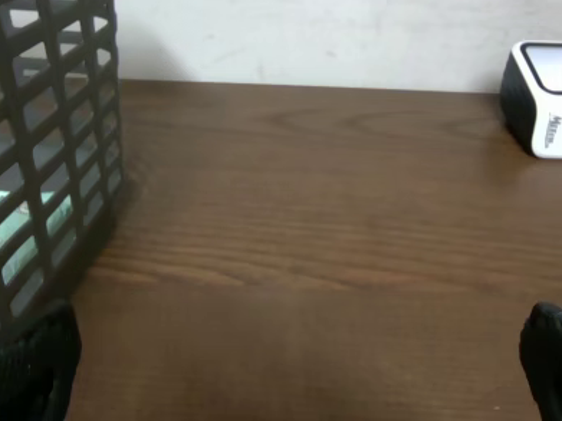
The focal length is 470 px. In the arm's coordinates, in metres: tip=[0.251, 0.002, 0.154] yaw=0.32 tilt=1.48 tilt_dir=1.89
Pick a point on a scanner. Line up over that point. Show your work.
Scanner: pixel (561, 98)
Spot straight below the gripper: below the image
Error right in the image ~ 0.259 m
Error up in the image ~ 0.353 m
Image right, in the arm's axes = (cos(yaw), sin(yaw)) = (cos(0.32), sin(0.32)) = (0.949, 0.315)
Image up, in the arm's axes = (-sin(yaw), cos(yaw)) = (-0.315, 0.949)
Move = error right * image right + error up * image up = 0.259 * (0.949, 0.315) + 0.353 * (-0.315, 0.949) = (0.135, 0.417) m
Target = tip + move = (0.251, 0.002) + (0.135, 0.417) = (0.386, 0.419) m
Distance to move = sqrt(0.135**2 + 0.417**2) = 0.438 m
Lined up to begin with (within 0.02 m)? 0.438 >= 0.02, so no
